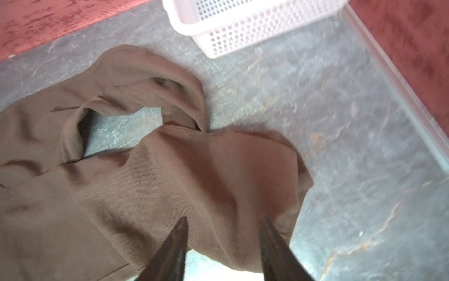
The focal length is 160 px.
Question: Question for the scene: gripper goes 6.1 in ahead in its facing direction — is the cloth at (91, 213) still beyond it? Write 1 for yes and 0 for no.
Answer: 0

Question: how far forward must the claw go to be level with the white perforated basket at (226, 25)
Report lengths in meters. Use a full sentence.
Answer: Along the gripper's pointing direction, the white perforated basket at (226, 25) lies ahead of the fingertips by 0.227 m.

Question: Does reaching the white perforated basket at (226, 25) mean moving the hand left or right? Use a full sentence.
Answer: In this image, the white perforated basket at (226, 25) sits on the gripper's right.

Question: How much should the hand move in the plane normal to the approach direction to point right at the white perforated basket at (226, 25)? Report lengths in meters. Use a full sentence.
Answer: The sideways and vertical offset from the gripper's axis to the white perforated basket at (226, 25) is 0.011 m right and 0.120 m up.

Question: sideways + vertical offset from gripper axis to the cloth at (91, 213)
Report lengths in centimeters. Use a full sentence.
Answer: The alignment correction needed for the cloth at (91, 213) in the gripper frame is 21.2 cm left and 13.3 cm down.

